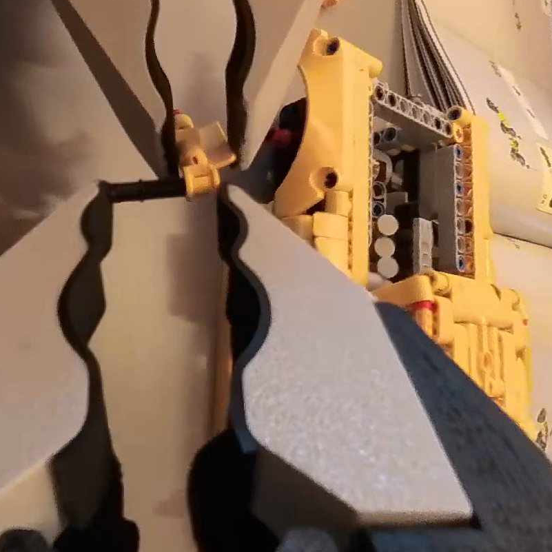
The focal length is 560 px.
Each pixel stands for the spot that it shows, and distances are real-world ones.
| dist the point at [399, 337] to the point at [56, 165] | 4.8 inches |
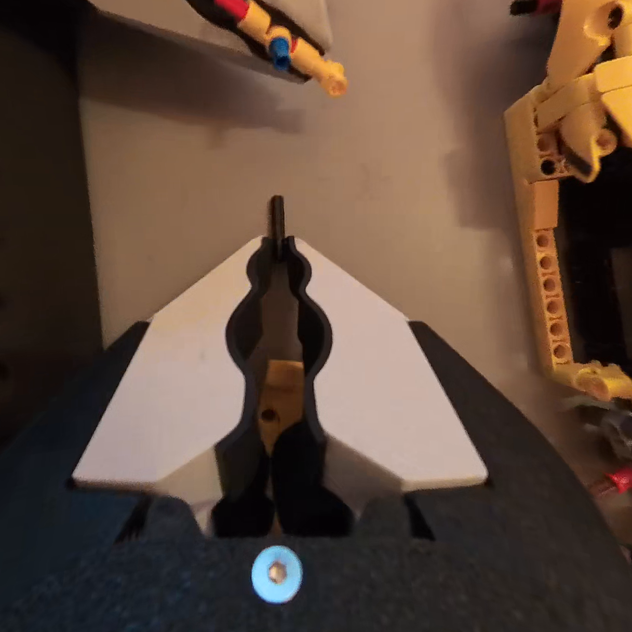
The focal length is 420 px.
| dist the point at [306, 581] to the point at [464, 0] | 7.6 inches |
